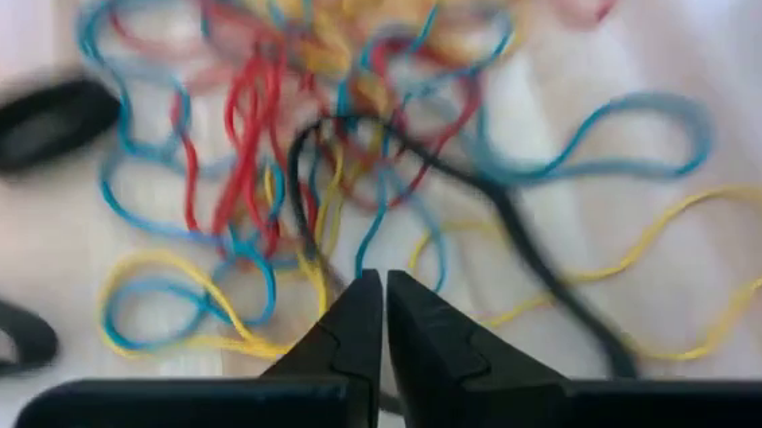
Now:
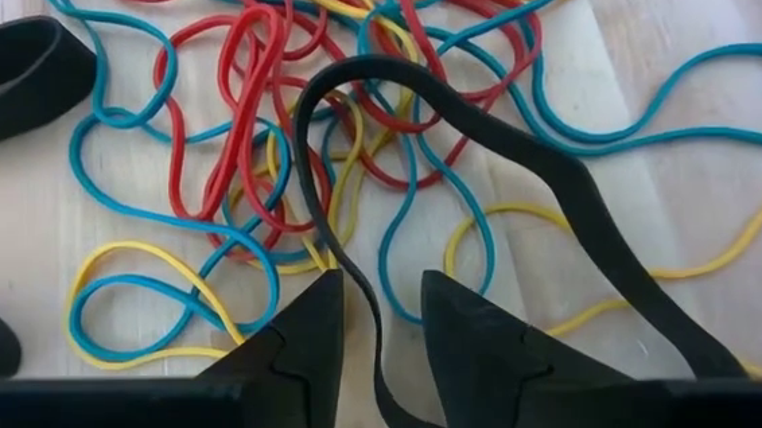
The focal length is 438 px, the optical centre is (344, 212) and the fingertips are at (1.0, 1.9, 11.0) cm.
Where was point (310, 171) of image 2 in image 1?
[300, 197]
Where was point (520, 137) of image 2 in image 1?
[463, 175]
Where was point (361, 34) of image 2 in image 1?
[341, 87]
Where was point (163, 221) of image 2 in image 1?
[177, 236]
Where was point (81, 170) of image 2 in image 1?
[109, 194]
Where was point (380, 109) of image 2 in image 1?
[356, 147]
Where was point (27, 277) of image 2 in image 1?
[63, 282]
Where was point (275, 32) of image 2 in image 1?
[272, 85]
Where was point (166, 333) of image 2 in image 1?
[182, 327]
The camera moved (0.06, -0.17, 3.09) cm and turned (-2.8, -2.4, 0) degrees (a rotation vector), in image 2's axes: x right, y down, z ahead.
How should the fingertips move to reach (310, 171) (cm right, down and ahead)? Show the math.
Same point in image 1: (300, 197)
Lens distortion: small
With the camera's turn undone = (300, 197) rotated by (2.8, 2.4, 0) degrees = (318, 176)
Parallax in x = 318 - 310 = 8 px, too small to triangulate
Estimated depth ≈ 12.2 cm
Right of the camera = (x - centre x) · depth / focal length = (310 - 344) · 12.2 / 438 = -0.9 cm
Down from the camera = (y - centre y) · depth / focal length = (171 - 212) · 12.2 / 438 = -1.1 cm
From the fingertips = (right, down, depth) - fingertips = (-0.9, -1.1, 12.2) - (1.0, 1.9, 11.0) = (-1.9, -3.0, 1.2) cm
Is that point where the fingertips would close? no
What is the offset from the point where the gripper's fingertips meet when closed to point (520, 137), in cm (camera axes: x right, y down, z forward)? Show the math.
Same point in image 1: (463, 175)
Lens distortion: small
With the camera's turn undone = (463, 175) rotated by (2.8, 2.4, 0) degrees = (484, 153)
Parallax in x = 484 - 520 = -36 px
Pixels from centre = 484 - 344 = 140 px
Depth = (focal length · move right - pixels from centre · move ahead) / parallax = (438 · 0.06 - 140 · 3.09) / (-36) = (26.28 - 432.6) / (-36) = -406.32 / (-36) = 11.3 cm
Right of the camera = (x - centre x) · depth / focal length = (520 - 344) · 11.3 / 438 = 4.5 cm
Down from the camera = (y - centre y) · depth / focal length = (137 - 212) · 11.3 / 438 = -1.9 cm
From the fingertips = (right, down, depth) - fingertips = (4.5, -1.9, 11.3) - (1.0, 1.9, 11.0) = (3.5, -3.8, 0.3) cm
Is that point where the fingertips would close? no
